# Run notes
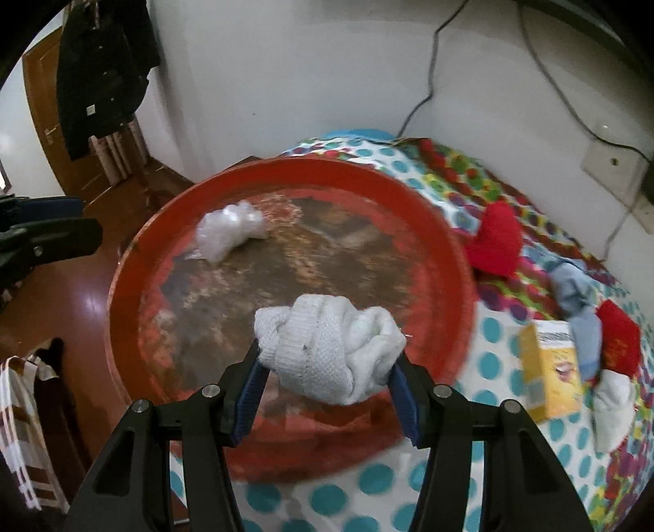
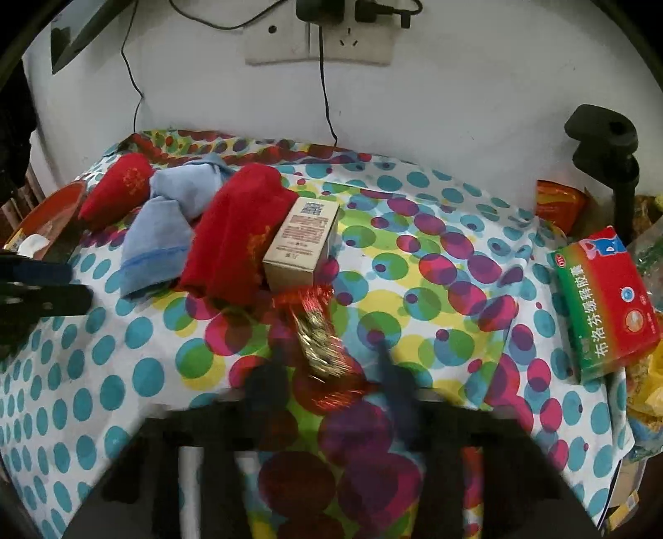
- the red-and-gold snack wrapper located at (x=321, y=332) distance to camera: 0.12 meters
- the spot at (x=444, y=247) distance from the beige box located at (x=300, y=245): 0.11 meters
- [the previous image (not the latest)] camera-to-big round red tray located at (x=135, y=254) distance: 0.21 meters
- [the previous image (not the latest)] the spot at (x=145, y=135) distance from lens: 1.56 meters
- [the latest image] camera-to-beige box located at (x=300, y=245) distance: 0.14 meters
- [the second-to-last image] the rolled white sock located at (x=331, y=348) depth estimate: 0.09 meters
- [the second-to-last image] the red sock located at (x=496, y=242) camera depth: 0.19 meters
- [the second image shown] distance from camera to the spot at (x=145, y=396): 0.10 meters
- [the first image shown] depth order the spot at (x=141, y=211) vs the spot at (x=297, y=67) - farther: the spot at (x=141, y=211)
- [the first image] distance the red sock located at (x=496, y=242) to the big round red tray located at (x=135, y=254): 0.35 meters
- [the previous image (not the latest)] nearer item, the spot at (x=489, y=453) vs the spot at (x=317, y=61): the spot at (x=489, y=453)
